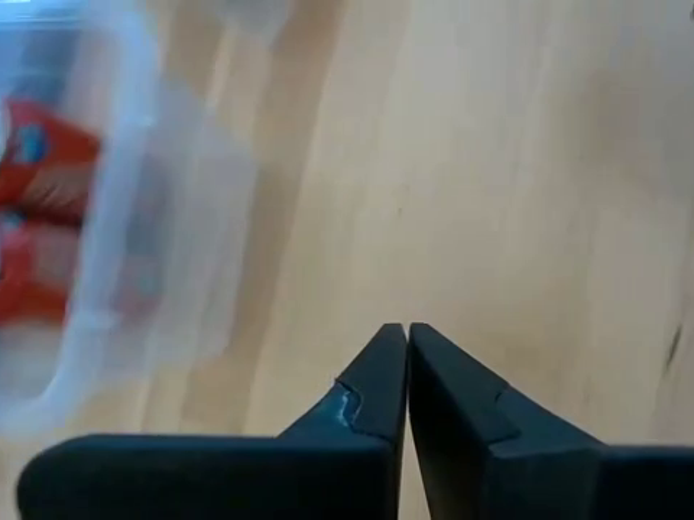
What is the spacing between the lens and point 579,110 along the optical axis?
0.920 ft

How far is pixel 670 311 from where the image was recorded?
25.4cm

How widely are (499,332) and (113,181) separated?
0.220 m

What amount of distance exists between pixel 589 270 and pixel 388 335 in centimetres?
21.7

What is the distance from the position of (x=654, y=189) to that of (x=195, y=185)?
0.298m

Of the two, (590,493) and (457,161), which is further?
(457,161)

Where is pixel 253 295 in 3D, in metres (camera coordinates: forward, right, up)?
(0.322, -0.064, -0.024)

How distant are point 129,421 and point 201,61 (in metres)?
0.274

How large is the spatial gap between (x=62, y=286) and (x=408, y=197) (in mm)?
218

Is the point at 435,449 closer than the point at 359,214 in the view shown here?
Yes

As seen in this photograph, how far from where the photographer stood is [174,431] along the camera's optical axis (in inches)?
12.80

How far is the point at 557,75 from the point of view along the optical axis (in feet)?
0.940

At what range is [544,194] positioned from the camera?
0.280m

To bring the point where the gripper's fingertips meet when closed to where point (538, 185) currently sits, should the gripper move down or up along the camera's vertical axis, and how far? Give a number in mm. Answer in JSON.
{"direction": "up", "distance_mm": 65}

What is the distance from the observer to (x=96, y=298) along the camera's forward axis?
20.0cm

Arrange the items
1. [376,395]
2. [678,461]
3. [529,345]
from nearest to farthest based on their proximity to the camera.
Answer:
[678,461]
[376,395]
[529,345]

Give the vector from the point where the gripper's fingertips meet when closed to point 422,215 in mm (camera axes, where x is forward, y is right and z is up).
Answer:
(188, 38, 48)

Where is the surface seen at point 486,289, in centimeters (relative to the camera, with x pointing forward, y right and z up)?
(28.1, 8.4, -1.8)

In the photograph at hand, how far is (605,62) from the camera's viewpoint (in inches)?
11.02

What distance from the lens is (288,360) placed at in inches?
12.16

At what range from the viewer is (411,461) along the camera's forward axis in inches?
10.99

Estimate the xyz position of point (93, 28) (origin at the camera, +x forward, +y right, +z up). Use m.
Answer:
(0.386, -0.210, 0.192)

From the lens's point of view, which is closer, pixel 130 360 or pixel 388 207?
pixel 388 207

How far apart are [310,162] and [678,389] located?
257mm

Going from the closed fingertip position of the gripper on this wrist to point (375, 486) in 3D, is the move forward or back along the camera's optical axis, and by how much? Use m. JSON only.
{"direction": "back", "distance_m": 0.073}

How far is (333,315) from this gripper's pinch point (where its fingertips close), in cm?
19.7

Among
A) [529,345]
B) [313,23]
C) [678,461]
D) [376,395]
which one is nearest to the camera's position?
[678,461]
